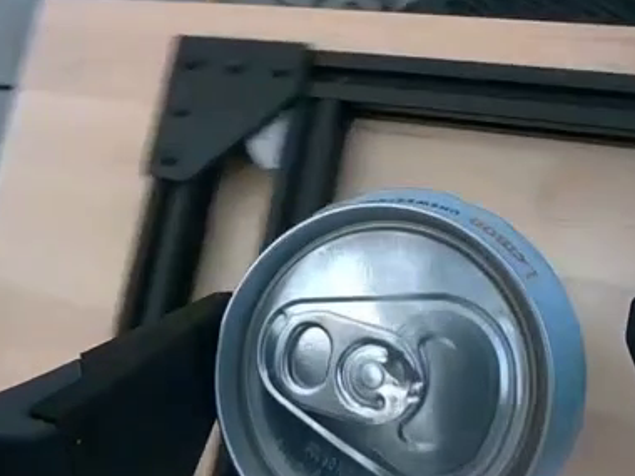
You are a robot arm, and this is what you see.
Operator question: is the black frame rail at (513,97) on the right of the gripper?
yes
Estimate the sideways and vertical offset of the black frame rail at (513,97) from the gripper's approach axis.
right 3.6 centimeters, then up 3.3 centimeters
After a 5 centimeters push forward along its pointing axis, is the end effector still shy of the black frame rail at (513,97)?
yes
